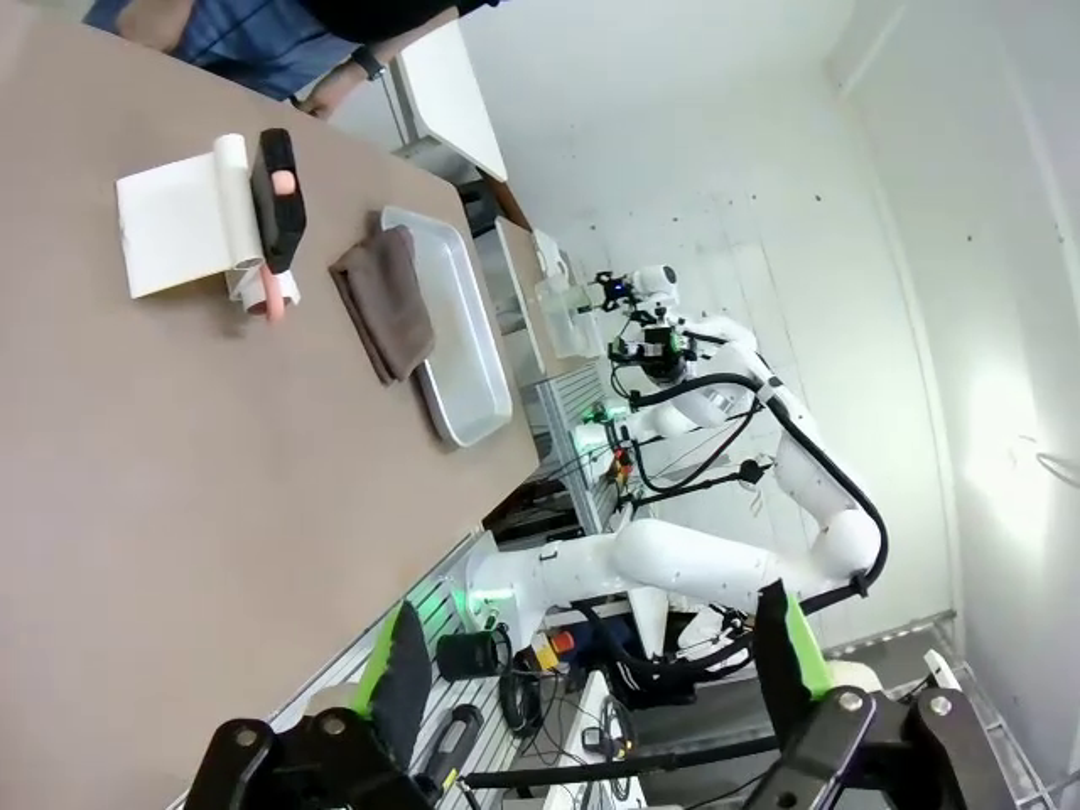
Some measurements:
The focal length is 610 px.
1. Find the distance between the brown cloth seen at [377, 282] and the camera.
Roughly 74.4 centimeters from the viewpoint.
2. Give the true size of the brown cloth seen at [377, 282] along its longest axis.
I'd guess 17.2 centimeters.
